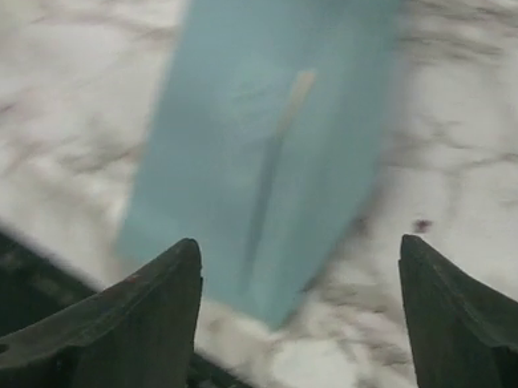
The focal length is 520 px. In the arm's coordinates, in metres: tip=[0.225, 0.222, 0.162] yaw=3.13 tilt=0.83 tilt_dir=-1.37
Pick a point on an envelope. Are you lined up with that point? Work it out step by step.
Envelope: pixel (258, 166)
Where the gripper would land if lowered vertically: (372, 198)
Error right in the picture ≈ -0.067 m
Error up in the picture ≈ 0.019 m
Picture right, in the arm's axes = (cos(yaw), sin(yaw)) = (cos(3.13), sin(3.13)) = (-1.000, 0.012)
Picture up, in the arm's axes = (-sin(yaw), cos(yaw)) = (-0.012, -1.000)
Move = error right * picture right + error up * picture up = -0.067 * (-1.000, 0.012) + 0.019 * (-0.012, -1.000) = (0.067, -0.020) m
Target = tip + move = (0.225, 0.222) + (0.067, -0.020) = (0.292, 0.202) m
Length of the move = sqrt(0.067^2 + (-0.020)^2) = 0.070 m
Lined up (within 0.02 m)? 0.070 >= 0.02, so no
